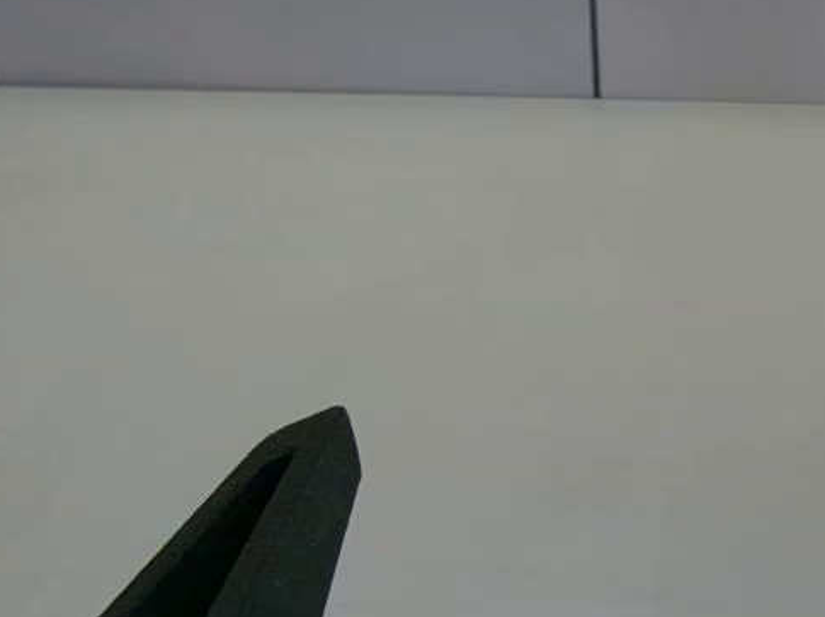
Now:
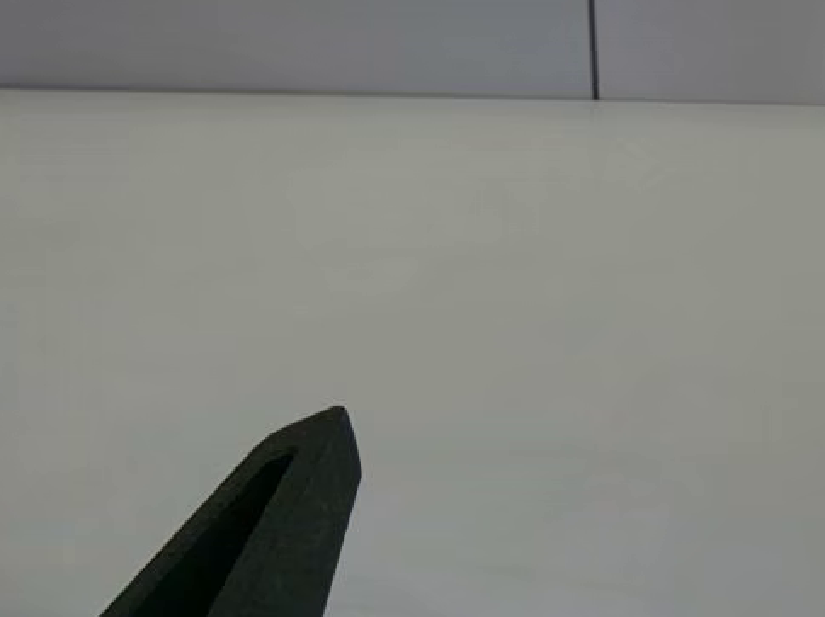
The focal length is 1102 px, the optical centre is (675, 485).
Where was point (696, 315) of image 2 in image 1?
[696, 314]
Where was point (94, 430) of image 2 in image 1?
[93, 430]
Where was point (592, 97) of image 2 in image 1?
[593, 95]
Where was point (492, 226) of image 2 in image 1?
[492, 225]
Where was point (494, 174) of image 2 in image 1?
[494, 172]
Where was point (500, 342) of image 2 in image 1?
[500, 341]
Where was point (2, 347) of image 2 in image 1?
[1, 346]
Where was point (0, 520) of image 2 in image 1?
[0, 520]
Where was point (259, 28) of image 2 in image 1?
[259, 25]
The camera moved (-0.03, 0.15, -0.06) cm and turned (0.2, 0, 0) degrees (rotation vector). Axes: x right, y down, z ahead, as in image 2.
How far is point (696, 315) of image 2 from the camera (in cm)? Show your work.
Match in image 1: (696, 314)
Lens distortion: small
Without the rotation = (696, 314) rotated by (-0.2, 0, 0) degrees = (696, 318)
Disparity in y = 318 - 315 = 3 px, too small to triangulate
Estimated depth ≈ 53.2 cm
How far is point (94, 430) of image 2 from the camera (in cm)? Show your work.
Match in image 1: (93, 430)
Lens distortion: small
Without the rotation = (93, 430) rotated by (-0.2, 0, 0) degrees = (93, 434)
Disparity in y = 434 - 430 = 4 px, too small to triangulate
Estimated depth ≈ 47.1 cm
